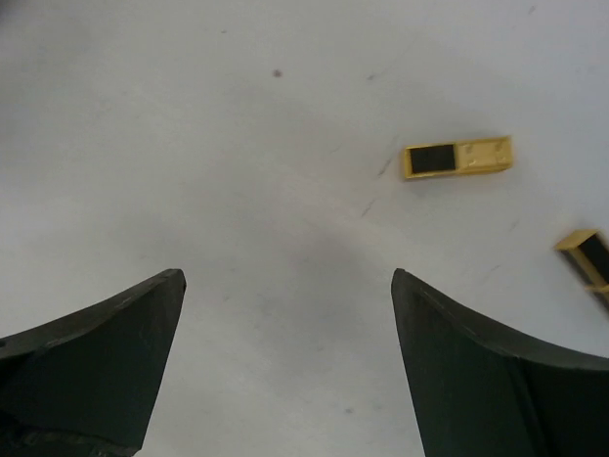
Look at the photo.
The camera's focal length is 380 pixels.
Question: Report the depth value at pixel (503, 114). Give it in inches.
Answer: Maybe 11.4 inches.

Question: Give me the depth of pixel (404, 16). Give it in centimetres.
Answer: 29.6 centimetres from the camera.

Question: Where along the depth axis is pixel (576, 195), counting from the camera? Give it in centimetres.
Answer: 28.4 centimetres from the camera.

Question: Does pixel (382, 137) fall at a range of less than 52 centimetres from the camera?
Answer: yes

